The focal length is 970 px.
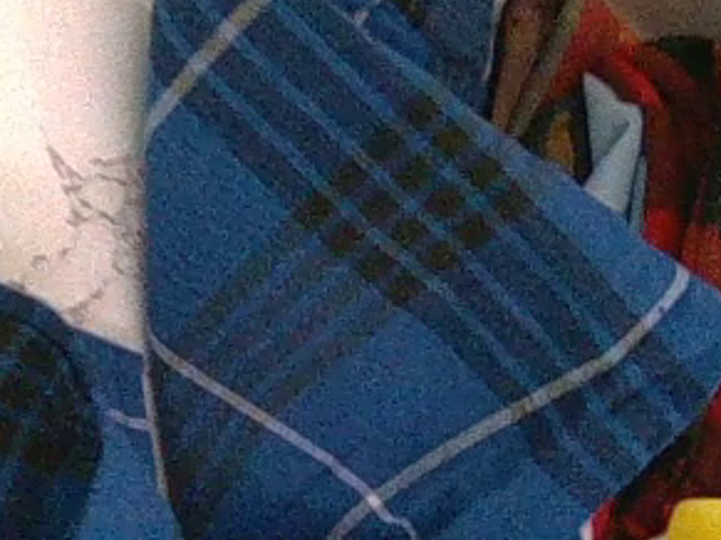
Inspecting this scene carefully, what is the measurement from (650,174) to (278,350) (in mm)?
152

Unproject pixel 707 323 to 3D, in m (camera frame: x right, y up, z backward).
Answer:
(0.075, -0.012, -0.220)

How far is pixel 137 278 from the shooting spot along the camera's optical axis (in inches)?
8.96

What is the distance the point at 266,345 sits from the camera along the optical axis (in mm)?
224

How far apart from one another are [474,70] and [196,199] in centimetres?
13.8

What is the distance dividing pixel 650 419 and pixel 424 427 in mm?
51

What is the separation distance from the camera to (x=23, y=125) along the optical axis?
20.1cm

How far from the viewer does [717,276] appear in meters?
0.30

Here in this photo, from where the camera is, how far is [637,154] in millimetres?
323

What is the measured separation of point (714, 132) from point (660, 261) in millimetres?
117

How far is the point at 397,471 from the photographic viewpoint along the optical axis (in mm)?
242

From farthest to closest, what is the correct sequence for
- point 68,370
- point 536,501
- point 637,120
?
point 637,120 → point 536,501 → point 68,370

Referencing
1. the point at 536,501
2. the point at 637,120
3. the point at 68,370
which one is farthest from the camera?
the point at 637,120

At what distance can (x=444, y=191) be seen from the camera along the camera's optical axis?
0.21 meters

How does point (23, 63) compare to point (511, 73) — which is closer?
point (23, 63)

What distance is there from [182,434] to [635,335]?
10.6 centimetres

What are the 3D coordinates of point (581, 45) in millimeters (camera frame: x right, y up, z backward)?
(76, 78, -344)

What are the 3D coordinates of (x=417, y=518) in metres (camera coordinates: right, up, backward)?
(0.014, -0.062, -0.247)

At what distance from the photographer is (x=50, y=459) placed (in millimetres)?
199

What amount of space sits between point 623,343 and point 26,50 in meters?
0.14

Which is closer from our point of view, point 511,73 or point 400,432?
point 400,432

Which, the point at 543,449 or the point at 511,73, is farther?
the point at 511,73

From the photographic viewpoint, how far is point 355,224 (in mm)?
212
